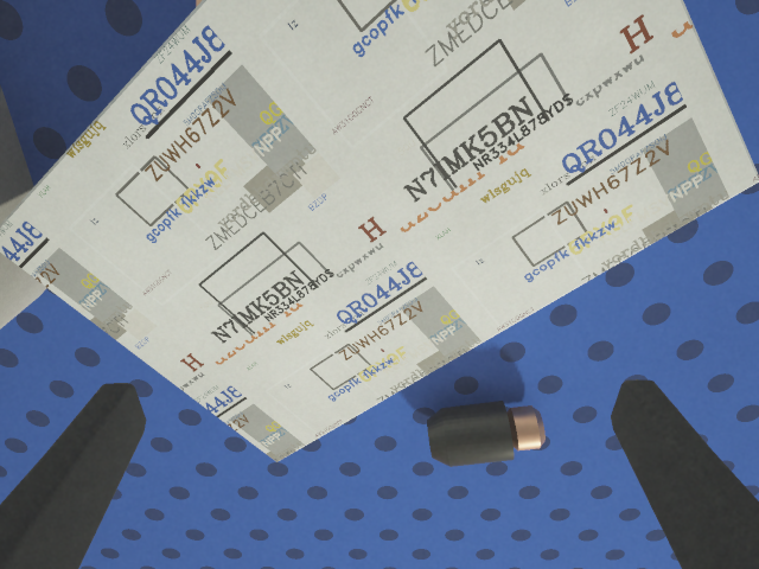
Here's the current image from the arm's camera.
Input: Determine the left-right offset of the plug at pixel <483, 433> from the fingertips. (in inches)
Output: Should be 1.7 in right.
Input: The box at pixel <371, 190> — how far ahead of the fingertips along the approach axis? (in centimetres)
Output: Around 6.3 cm to go.
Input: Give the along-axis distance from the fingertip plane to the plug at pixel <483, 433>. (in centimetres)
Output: Still 7.2 cm.
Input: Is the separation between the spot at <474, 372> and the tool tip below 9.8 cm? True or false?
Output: False.
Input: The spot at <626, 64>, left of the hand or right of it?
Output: I'm going with right.
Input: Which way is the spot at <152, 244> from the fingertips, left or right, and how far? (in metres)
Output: Estimate: 0.066 m left.
